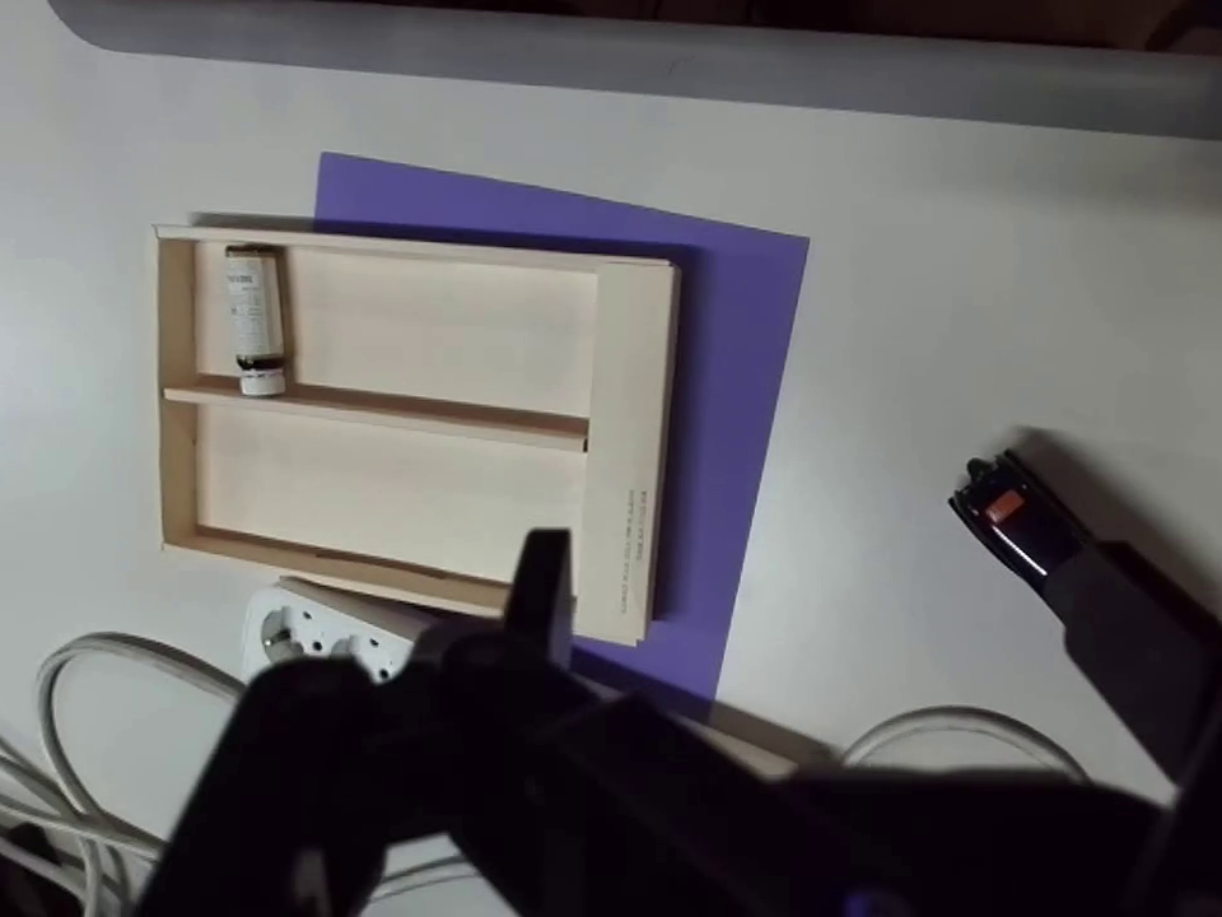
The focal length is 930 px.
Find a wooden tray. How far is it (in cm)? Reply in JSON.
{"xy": [633, 382], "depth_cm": 43.5}
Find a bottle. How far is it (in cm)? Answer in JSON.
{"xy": [255, 312], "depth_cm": 48.5}
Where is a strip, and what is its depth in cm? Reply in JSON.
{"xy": [322, 633], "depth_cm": 51.0}
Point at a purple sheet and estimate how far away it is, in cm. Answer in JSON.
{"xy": [744, 419], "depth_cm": 45.0}
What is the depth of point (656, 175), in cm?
44.0
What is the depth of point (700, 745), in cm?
9.3
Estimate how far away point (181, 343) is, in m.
0.51
